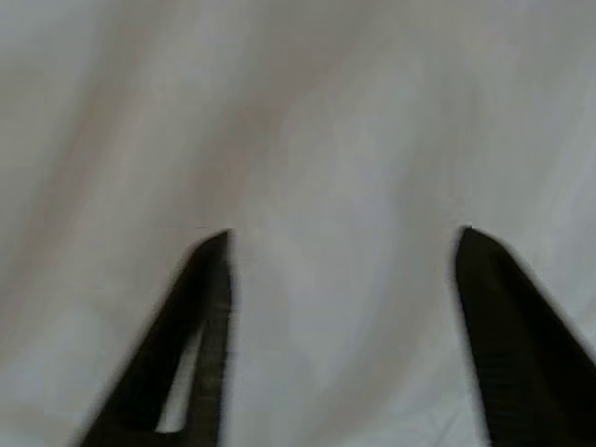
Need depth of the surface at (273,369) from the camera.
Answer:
0.25 metres
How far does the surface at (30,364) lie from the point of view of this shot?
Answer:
0.23 metres
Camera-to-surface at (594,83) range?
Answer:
0.23 metres
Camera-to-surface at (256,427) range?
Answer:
0.26 metres
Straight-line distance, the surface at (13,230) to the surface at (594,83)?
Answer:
0.22 metres
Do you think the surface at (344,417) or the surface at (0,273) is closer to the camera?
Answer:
The surface at (0,273)
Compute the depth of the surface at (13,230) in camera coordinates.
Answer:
0.22 metres
